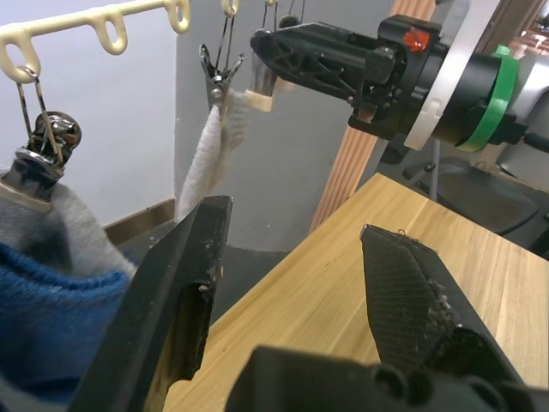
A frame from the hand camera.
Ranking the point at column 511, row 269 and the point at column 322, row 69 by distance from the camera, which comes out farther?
The point at column 511, row 269, I'd say.
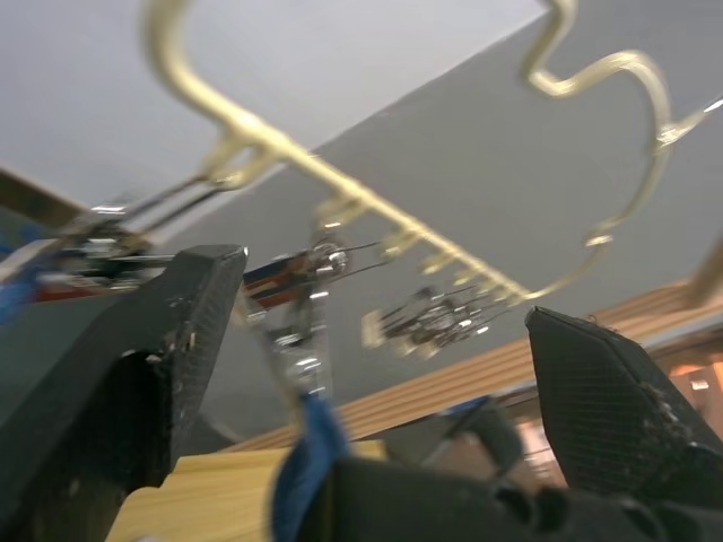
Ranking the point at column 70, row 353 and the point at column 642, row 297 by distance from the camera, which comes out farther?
The point at column 642, row 297, I'd say.
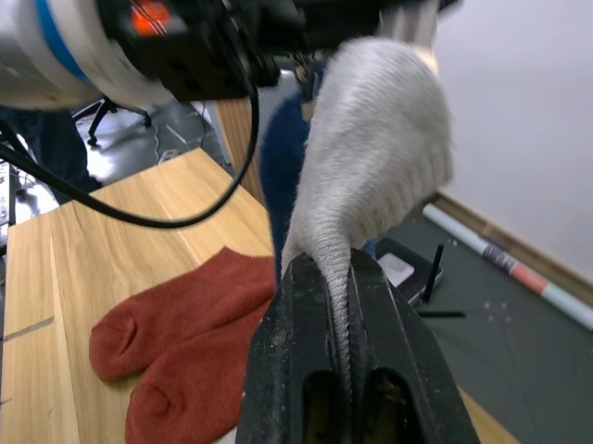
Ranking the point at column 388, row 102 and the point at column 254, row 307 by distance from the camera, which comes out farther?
The point at column 254, row 307, I'd say.
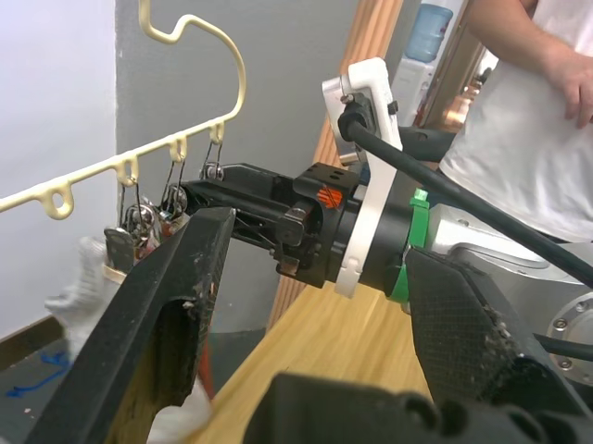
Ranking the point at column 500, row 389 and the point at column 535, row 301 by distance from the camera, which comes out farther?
The point at column 535, row 301, I'd say.
